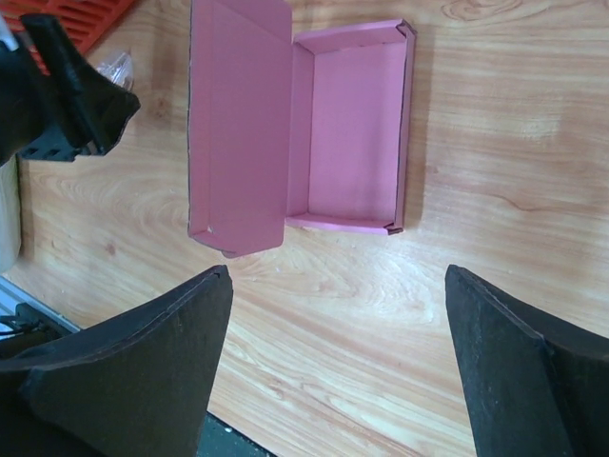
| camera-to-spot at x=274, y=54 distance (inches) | 10 |
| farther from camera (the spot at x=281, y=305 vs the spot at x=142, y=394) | spot at x=281, y=305 |
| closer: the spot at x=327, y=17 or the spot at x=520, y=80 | spot at x=520, y=80 |
